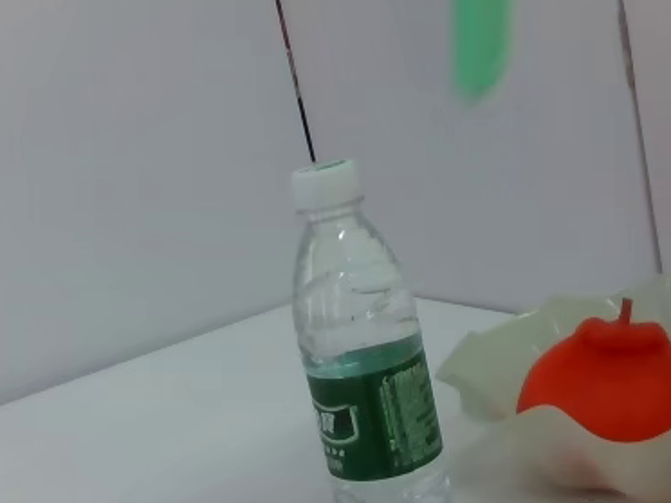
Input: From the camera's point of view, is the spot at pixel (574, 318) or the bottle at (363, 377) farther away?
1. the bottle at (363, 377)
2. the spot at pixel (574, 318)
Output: 2. the spot at pixel (574, 318)
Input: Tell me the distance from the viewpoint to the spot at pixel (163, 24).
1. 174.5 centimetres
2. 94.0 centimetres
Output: 2. 94.0 centimetres
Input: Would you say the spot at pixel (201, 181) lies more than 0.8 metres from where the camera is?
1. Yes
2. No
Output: 1. Yes
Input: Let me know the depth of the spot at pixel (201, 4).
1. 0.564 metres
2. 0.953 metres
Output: 2. 0.953 metres
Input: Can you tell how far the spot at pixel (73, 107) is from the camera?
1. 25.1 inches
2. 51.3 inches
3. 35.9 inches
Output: 3. 35.9 inches
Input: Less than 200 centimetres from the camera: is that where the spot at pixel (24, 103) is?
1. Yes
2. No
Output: 1. Yes
